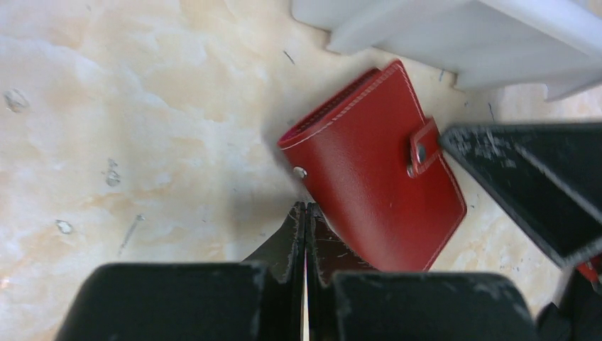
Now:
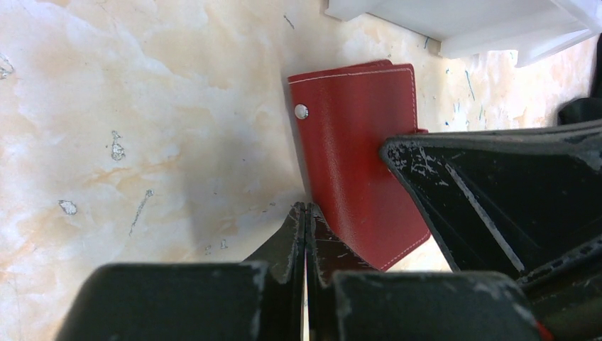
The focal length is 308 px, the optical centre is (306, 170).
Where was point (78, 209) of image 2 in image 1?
[73, 229]
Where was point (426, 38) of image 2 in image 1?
[441, 70]
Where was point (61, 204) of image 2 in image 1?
[58, 224]
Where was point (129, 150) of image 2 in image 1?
[123, 177]
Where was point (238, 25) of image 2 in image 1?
[236, 61]
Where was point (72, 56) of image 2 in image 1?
[78, 92]
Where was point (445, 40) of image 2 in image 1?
[462, 73]
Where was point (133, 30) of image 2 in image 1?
[135, 68]
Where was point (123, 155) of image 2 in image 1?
[118, 182]
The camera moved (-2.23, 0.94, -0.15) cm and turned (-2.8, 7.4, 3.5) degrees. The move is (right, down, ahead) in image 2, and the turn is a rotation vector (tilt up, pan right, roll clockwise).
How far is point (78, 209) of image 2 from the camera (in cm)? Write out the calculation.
Same point in image 1: (73, 229)
Lens distortion: small
Without the rotation = (73, 229) rotated by (2.8, -7.4, -3.5) degrees = (10, 236)
Disparity in x = 10 - 78 = -68 px
Pixels from centre = 10 - 306 = -296 px
Depth = (focal length × move right - pixels from centre × move ahead) / disparity = (308 × (-2.23) - (-296) × (-0.15)) / (-68) = (-686.84 - 44.4) / (-68) = -731.24 / (-68) = 10.8 cm
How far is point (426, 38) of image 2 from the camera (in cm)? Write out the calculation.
Same point in image 1: (441, 70)
Lens distortion: small
Without the rotation = (441, 70) rotated by (2.8, -7.4, -3.5) degrees = (391, 51)
Disparity in x = 391 - 426 = -35 px
Pixels from centre = 391 - 306 = 85 px
Depth = (focal length × move right - pixels from centre × move ahead) / disparity = (308 × (-2.23) - 85 × (-0.15)) / (-35) = (-686.84 - (-12.75)) / (-35) = -674.09 / (-35) = 19.3 cm
